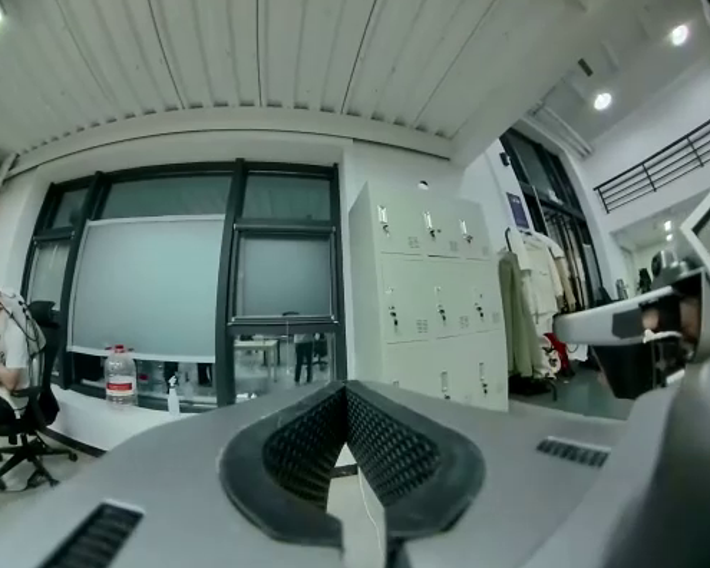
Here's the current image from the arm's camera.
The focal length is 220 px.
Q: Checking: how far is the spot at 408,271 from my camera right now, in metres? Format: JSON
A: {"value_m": 1.07}
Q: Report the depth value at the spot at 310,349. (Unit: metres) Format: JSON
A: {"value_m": 1.68}
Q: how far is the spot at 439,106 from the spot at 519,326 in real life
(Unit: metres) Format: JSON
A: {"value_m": 2.08}
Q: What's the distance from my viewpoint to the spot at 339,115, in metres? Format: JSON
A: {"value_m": 1.67}
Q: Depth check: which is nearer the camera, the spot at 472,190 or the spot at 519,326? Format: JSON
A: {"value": "spot at 519,326"}
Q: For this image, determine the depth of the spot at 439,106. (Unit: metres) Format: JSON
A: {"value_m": 1.63}
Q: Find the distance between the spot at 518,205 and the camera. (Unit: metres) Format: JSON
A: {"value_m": 2.25}
